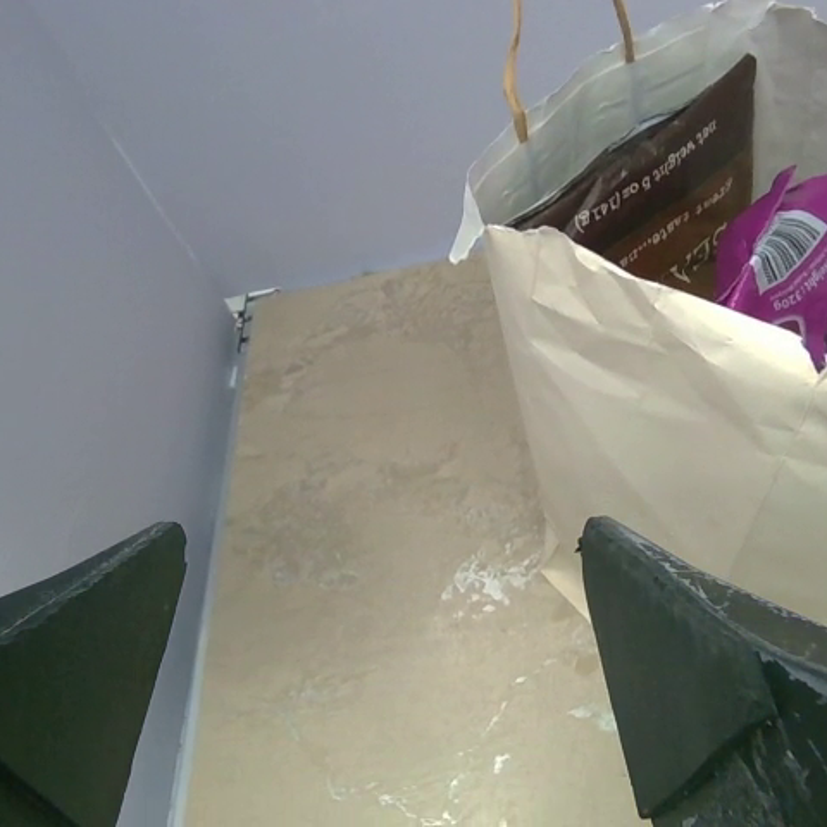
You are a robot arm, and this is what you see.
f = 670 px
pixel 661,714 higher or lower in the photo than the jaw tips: lower
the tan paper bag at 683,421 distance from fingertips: 147 millimetres
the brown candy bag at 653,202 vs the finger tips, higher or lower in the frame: higher
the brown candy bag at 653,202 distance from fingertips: 253 millimetres
